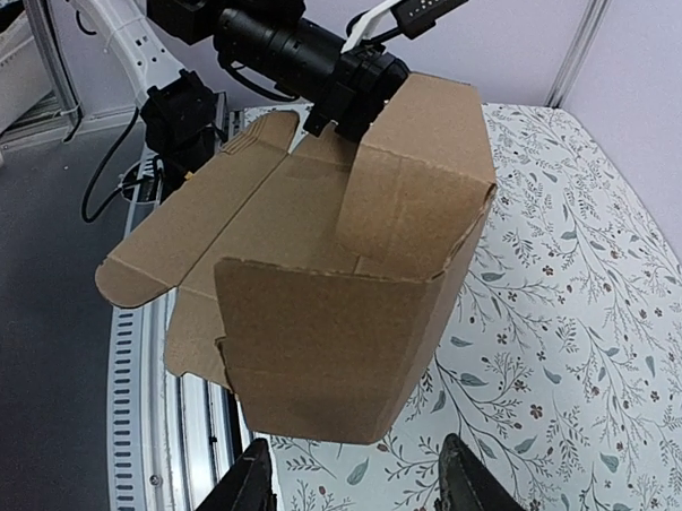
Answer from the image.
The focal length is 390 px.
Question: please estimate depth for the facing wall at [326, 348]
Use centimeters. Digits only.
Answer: 10.1

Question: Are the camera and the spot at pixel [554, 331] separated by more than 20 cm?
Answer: Yes.

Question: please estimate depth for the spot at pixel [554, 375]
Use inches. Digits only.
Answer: 15.1

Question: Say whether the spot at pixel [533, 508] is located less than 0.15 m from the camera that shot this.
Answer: No.

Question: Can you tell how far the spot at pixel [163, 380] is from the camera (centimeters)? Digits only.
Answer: 35.1

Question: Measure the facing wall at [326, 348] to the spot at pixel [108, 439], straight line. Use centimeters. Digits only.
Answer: 34.8

